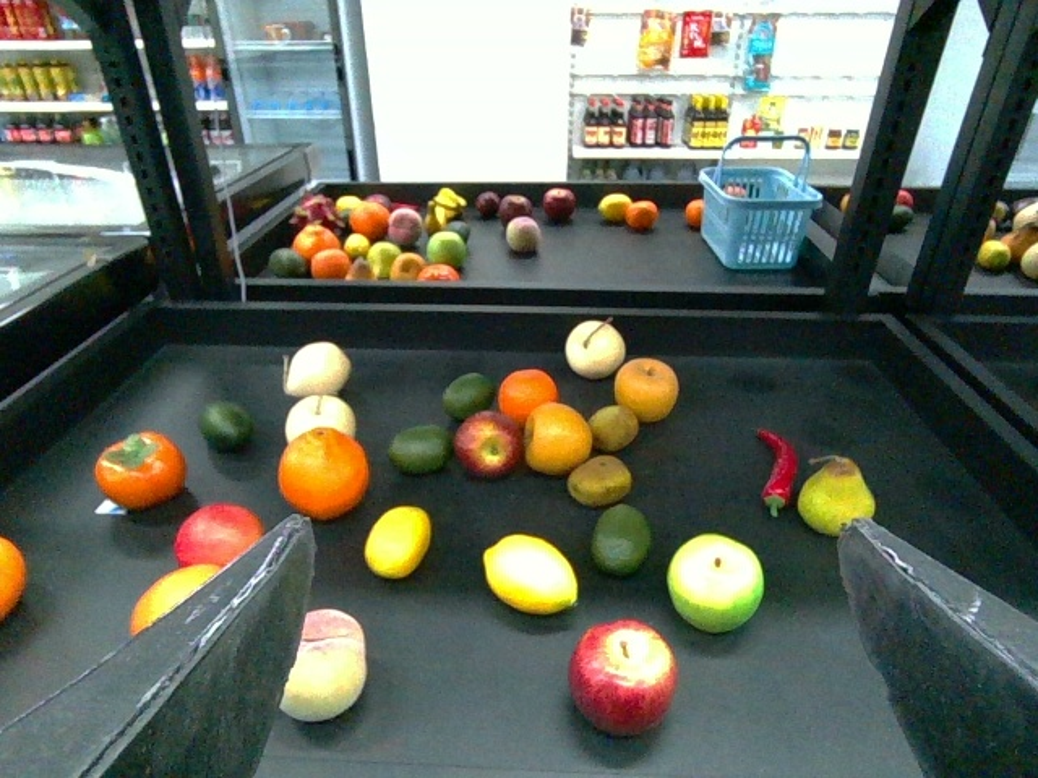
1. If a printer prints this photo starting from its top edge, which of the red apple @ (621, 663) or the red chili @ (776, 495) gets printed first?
the red chili
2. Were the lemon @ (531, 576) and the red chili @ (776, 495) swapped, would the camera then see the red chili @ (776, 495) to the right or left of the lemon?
left
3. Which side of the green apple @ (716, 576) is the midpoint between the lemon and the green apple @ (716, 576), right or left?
left
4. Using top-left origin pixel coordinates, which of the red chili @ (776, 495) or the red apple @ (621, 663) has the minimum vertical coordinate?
the red chili
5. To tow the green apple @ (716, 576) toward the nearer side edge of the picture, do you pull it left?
no
